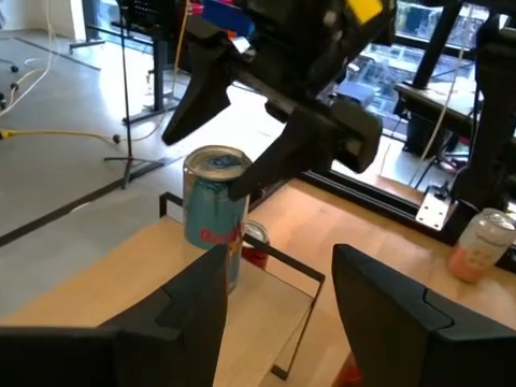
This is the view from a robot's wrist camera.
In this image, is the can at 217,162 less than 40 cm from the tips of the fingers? yes
